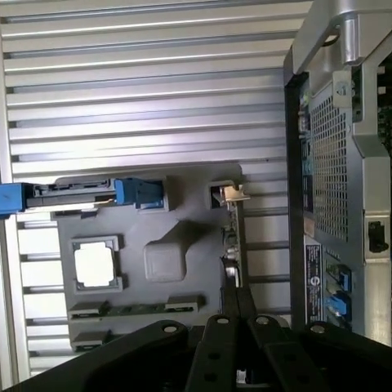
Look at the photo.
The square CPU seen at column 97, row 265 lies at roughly 36.7 centimeters from the camera.
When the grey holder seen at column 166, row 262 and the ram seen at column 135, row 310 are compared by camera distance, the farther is the ram.
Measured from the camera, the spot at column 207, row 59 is 37.0 centimeters away.
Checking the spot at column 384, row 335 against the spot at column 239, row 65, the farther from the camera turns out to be the spot at column 239, row 65.
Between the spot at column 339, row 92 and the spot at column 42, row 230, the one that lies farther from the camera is the spot at column 42, row 230.
